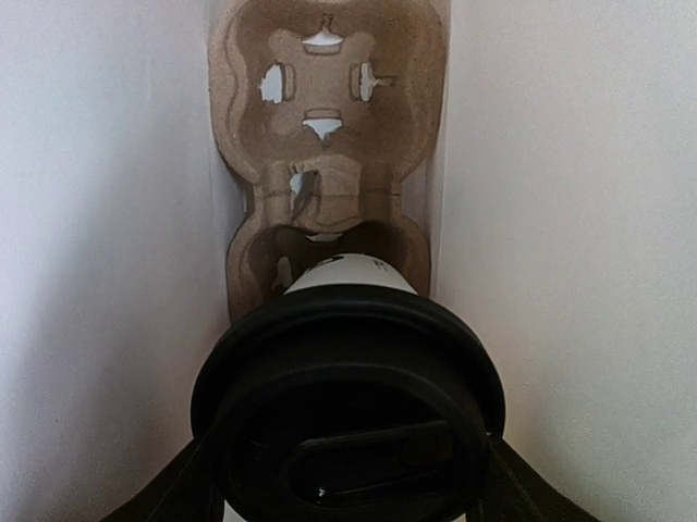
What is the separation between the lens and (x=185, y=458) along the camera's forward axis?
0.230 ft

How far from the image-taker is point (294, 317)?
0.083 metres

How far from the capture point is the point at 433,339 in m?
0.085

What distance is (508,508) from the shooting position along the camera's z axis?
2.40 inches

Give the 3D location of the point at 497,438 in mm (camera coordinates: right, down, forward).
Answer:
(37, 43, 77)

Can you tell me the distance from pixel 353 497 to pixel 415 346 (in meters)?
0.039

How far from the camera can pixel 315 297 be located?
0.083 meters

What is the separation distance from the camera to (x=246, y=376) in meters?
0.076

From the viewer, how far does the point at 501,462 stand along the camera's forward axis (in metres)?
0.068

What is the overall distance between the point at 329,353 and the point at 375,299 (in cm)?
1.6

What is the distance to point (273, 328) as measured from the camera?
83 mm

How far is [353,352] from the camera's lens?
0.074 metres

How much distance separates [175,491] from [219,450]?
0.59 inches

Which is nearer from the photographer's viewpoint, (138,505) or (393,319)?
(138,505)

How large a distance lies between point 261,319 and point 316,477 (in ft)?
0.129

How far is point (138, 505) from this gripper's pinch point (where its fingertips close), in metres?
0.056

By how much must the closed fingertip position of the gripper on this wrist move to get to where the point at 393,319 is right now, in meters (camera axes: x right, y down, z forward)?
(0.011, -0.038, -0.011)

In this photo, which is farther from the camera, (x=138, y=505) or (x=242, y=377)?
(x=242, y=377)

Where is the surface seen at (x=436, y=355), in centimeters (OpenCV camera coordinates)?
(2.2, 2.2, 8.1)

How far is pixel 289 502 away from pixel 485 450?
0.046m

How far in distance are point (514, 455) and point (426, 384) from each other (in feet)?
0.092

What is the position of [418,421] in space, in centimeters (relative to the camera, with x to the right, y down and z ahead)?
(1.7, 3.5, 7.5)
